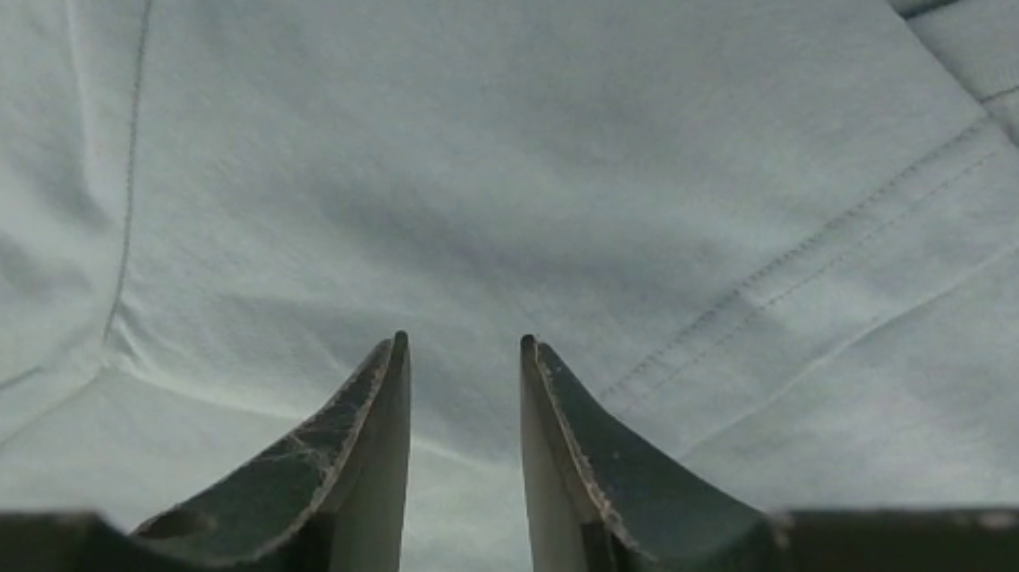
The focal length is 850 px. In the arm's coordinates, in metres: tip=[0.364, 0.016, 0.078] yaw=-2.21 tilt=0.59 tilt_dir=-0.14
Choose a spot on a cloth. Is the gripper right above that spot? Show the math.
Cloth: pixel (257, 48)
Going straight down, the gripper lands at: (547, 236)
Offset right in the image ≈ -0.076 m
Offset up in the image ≈ 0.043 m
Image right, in the arm's axes = (cos(yaw), sin(yaw)) = (cos(-2.21), sin(-2.21)) = (-0.597, -0.803)
Image up, in the arm's axes = (-sin(yaw), cos(yaw)) = (0.803, -0.597)
Move = offset right · image right + offset up · image up = -0.076 · (-0.597, -0.803) + 0.043 · (0.803, -0.597) = (0.080, 0.035) m
Goal = tip + move = (0.364, 0.016) + (0.080, 0.035) = (0.444, 0.051) m
Length of the move = √(0.080² + 0.035²) = 0.087 m
Lined up (within 0.02 m)? 0.087 ≥ 0.02, so no
